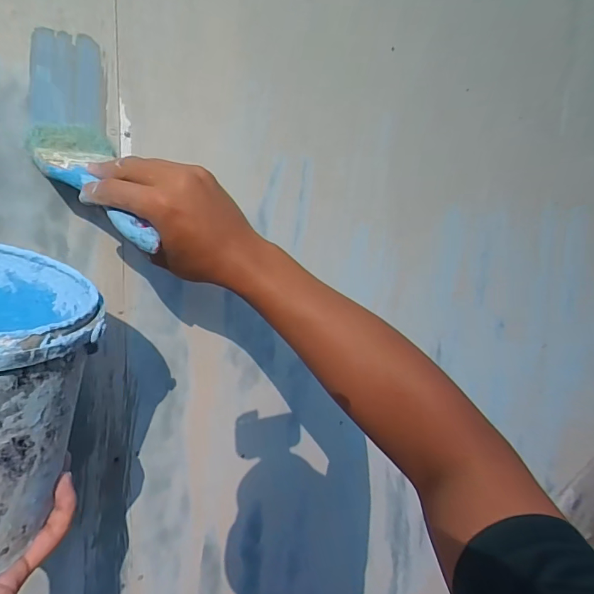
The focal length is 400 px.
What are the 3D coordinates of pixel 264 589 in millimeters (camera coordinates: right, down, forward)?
(-49, 453, 626)

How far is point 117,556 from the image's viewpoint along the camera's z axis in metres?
0.474

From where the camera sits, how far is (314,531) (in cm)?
68.3

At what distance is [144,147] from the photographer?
0.432 m

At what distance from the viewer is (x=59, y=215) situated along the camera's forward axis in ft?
1.286

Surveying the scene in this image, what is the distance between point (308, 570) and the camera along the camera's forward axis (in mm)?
682

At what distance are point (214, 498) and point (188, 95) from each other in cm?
51.0

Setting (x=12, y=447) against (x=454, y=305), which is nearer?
(x=12, y=447)

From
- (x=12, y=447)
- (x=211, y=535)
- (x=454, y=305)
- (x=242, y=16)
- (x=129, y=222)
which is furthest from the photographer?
(x=454, y=305)

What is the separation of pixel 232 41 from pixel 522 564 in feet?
1.856

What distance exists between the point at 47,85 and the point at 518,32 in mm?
1355

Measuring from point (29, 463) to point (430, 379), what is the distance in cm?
27.9

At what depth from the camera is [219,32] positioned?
0.471 m

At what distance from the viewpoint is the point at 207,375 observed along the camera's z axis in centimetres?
52.1

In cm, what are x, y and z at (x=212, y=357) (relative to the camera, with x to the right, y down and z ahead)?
(-10.9, 7.8, 52.1)

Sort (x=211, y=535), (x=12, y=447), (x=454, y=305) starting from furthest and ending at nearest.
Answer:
(x=454, y=305), (x=211, y=535), (x=12, y=447)

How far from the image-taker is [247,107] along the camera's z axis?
1.657 feet

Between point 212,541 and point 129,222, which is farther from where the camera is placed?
point 212,541

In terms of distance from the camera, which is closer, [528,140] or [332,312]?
[332,312]

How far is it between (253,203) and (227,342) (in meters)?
0.186

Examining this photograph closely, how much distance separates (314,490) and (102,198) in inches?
22.43

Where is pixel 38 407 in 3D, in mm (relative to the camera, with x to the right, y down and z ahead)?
(-144, 62, 226)

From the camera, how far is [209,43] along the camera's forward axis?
0.466 meters
